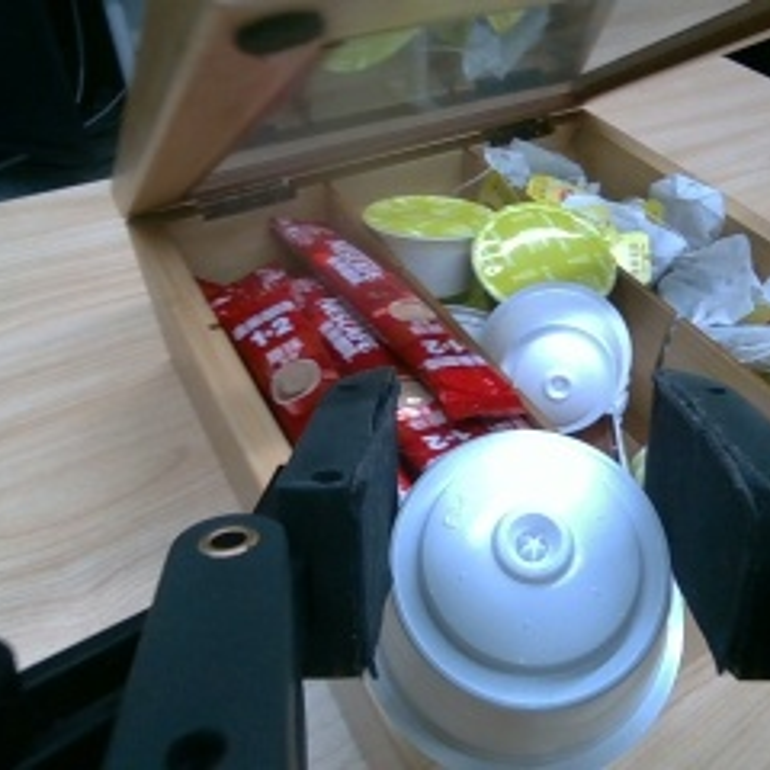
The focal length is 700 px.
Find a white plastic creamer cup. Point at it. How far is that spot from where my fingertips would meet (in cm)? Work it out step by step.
Where the fingertips would meet: pixel (515, 431), depth ≈ 11.4 cm
White plastic creamer cup: pixel (556, 335), depth ≈ 21.9 cm
Ahead = object depth − fingertip depth = 21.9 − 11.4 = 10.5 cm
Right of the fingertips ≈ 2.2 cm
Down from the fingertips ≈ -2.3 cm
Total distance = √(ahead² + right² + down²) = √(10.5² + 2.2² + (-2.3)²) = 11.0 cm
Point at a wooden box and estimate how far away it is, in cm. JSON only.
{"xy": [325, 145], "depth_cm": 27.9}
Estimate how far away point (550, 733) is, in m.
0.088
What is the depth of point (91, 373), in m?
0.312
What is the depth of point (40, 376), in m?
0.308
